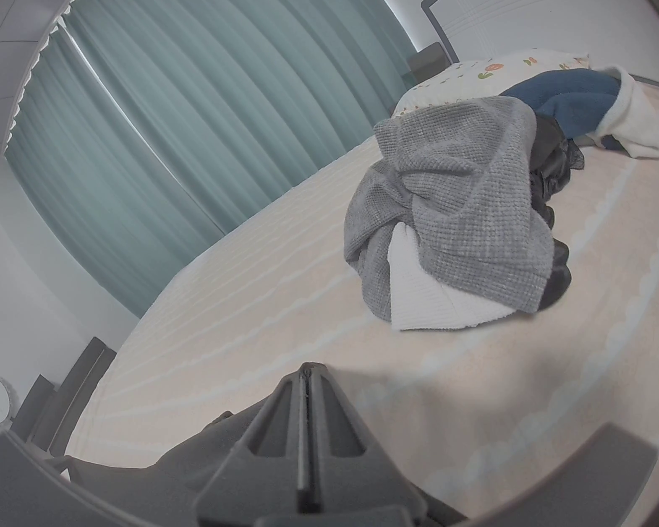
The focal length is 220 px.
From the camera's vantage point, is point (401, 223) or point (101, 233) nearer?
point (401, 223)

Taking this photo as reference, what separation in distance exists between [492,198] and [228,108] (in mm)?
1289

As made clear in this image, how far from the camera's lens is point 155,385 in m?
0.327

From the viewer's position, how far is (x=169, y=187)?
3.696 feet

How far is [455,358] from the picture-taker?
0.143 meters

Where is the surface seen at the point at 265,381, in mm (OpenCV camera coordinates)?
(-69, 132, 218)

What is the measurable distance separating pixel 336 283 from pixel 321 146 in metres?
1.040

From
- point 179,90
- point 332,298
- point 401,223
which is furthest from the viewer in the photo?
point 179,90

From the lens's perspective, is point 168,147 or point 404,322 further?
point 168,147

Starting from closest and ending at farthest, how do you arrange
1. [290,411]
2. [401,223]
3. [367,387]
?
[290,411]
[367,387]
[401,223]

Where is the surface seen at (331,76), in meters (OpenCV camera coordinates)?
(0.037, -0.931, 0.884)

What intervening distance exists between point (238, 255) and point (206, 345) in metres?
0.380

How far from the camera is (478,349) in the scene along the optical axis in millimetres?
137

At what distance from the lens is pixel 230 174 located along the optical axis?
113.6 centimetres

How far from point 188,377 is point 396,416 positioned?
33.6cm

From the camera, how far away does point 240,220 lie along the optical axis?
1303 millimetres

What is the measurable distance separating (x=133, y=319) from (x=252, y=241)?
2.296 metres

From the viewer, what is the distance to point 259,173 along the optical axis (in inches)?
45.17

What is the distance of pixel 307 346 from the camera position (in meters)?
0.228

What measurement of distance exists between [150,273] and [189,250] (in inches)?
21.19

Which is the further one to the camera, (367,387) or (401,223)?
(401,223)

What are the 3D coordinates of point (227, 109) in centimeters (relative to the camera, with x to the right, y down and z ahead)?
(-52.5, -82.7, 92.4)

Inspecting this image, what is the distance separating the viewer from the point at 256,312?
13.22 inches
